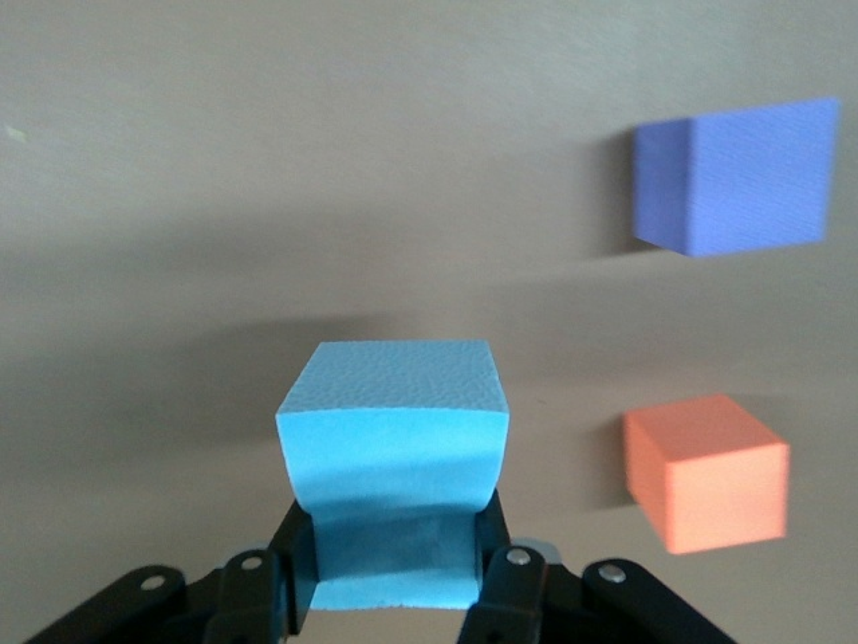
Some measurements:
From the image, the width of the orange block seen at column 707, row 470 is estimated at 0.091 m.
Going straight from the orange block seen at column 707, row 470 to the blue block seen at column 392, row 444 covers 0.210 m.
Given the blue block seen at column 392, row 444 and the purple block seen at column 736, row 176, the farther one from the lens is the purple block.
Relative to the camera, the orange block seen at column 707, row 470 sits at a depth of 0.268 m.
